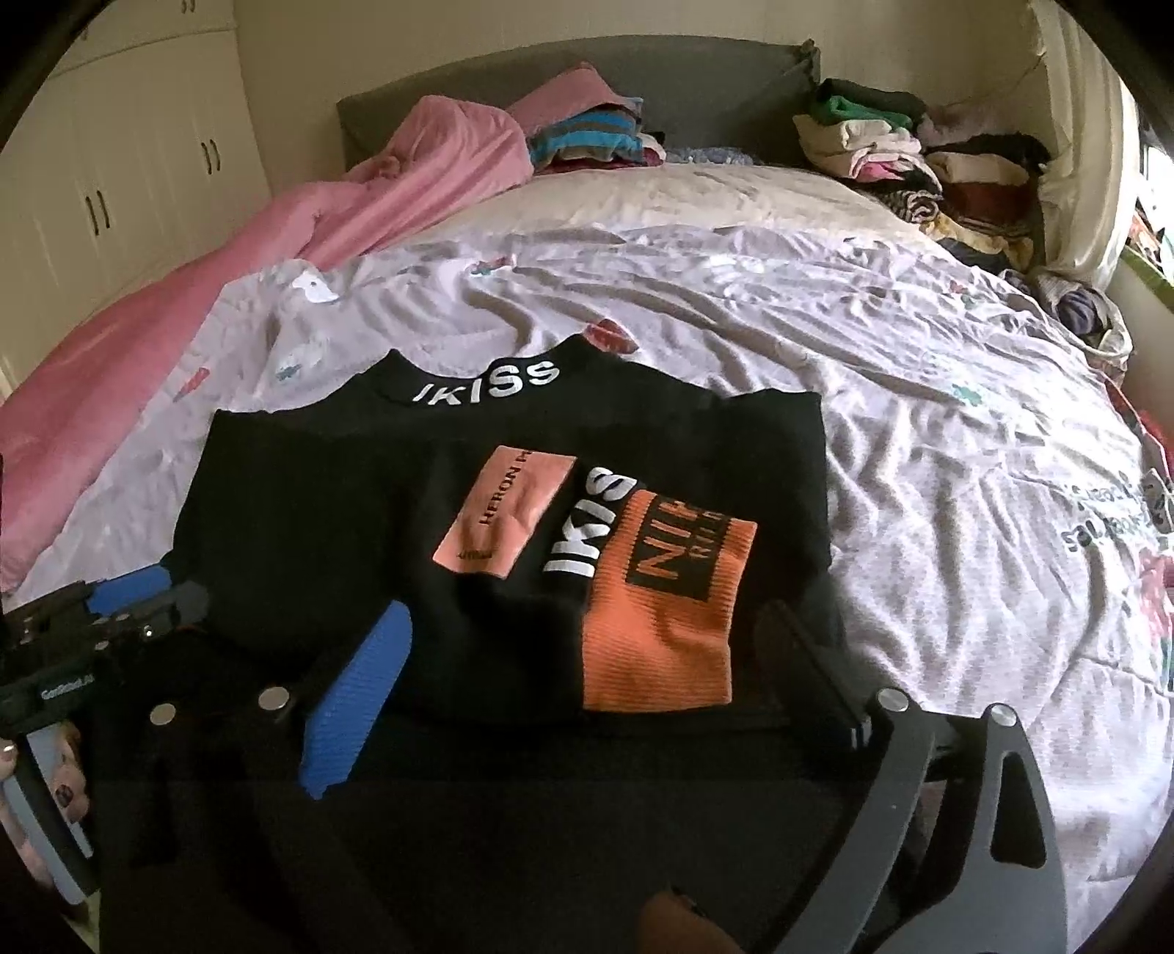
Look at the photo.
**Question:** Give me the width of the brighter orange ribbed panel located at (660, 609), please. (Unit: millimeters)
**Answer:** 51

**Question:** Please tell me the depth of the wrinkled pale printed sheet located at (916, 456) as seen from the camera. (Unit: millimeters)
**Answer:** 207

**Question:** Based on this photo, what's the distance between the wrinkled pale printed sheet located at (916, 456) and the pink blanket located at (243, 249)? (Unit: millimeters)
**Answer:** 914

